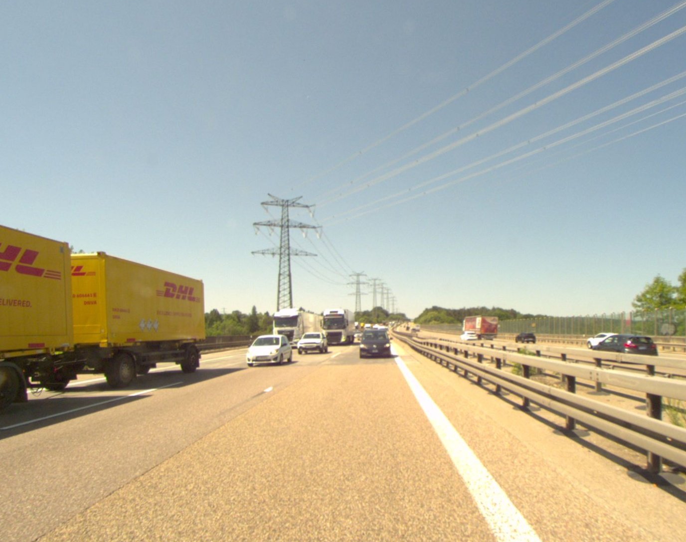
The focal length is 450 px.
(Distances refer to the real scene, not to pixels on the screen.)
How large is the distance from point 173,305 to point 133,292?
8.93 feet

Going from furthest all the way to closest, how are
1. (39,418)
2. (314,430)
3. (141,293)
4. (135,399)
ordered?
(141,293)
(135,399)
(39,418)
(314,430)

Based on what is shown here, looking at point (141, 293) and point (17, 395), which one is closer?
point (17, 395)

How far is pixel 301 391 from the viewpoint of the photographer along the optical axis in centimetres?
1255

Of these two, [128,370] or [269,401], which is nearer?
[269,401]

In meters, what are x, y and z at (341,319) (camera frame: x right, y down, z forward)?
(-0.02, 5.31, 47.67)

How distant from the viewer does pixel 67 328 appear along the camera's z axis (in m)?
11.6

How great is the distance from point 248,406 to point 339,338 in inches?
1456

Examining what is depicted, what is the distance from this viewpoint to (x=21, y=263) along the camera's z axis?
10.5m

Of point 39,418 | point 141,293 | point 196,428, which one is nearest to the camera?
point 196,428

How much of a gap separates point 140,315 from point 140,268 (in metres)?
1.58

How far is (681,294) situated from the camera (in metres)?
37.9

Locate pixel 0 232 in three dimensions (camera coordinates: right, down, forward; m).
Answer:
(-7.07, -0.72, 10.06)

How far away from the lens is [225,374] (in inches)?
731

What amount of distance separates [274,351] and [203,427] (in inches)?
525

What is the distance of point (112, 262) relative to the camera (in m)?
14.0

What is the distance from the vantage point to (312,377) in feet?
52.6

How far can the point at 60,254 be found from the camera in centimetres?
1173

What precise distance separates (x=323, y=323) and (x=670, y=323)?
1449 inches

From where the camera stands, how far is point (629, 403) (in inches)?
173

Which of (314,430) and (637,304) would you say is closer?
(314,430)

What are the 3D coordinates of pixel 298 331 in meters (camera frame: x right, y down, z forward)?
(-4.04, 5.83, 42.09)

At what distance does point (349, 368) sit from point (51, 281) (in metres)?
11.7
